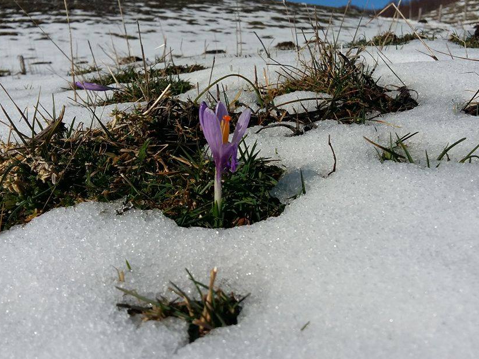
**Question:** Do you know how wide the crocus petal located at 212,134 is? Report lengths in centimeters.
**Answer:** 1.4 cm

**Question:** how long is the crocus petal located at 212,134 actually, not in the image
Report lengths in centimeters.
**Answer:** 4.9 cm

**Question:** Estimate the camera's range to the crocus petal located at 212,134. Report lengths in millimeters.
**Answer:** 390 mm

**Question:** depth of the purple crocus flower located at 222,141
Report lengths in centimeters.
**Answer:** 39.5 cm

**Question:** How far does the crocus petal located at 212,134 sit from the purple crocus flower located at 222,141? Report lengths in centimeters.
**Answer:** 1.1 cm

